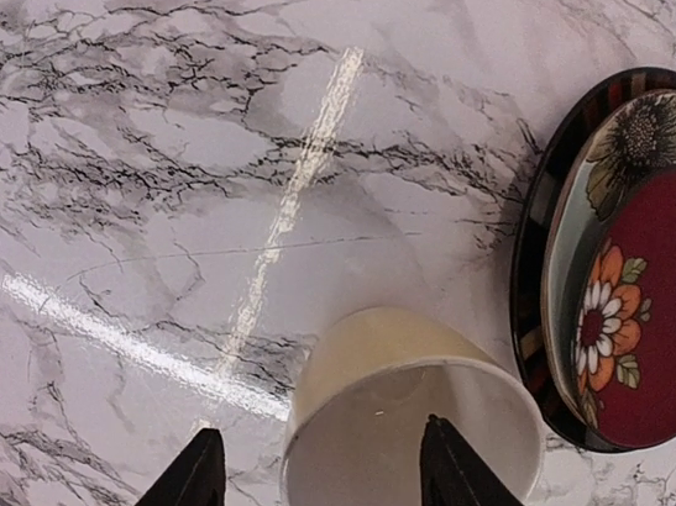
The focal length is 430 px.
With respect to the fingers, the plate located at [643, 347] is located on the right.
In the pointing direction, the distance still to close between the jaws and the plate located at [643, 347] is 3 in.
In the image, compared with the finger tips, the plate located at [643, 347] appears higher.
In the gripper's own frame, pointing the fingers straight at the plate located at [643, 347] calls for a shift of 7 in to the right and 2 in down.
